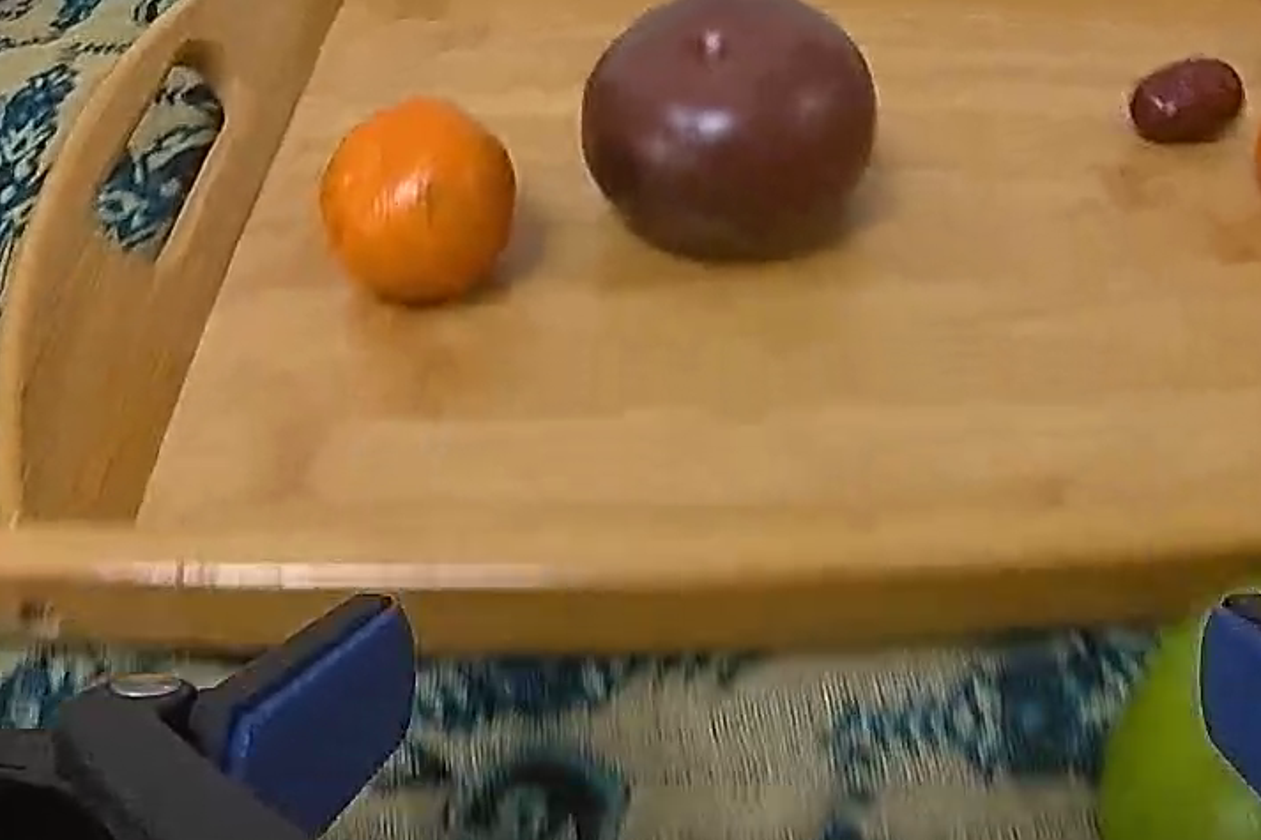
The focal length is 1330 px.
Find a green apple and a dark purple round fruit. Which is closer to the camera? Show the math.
Green apple: at (1196, 801), depth: about 16.4 cm
Dark purple round fruit: at (731, 121), depth: about 26.8 cm
Comparison: 16.4 < 26.8
Closer to the camera: green apple
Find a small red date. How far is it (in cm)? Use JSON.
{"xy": [1187, 99], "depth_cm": 32.9}
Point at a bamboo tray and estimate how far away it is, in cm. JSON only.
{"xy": [825, 412], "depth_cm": 25.4}
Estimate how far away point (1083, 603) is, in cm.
21.5
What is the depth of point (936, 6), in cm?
39.2
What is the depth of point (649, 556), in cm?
20.0
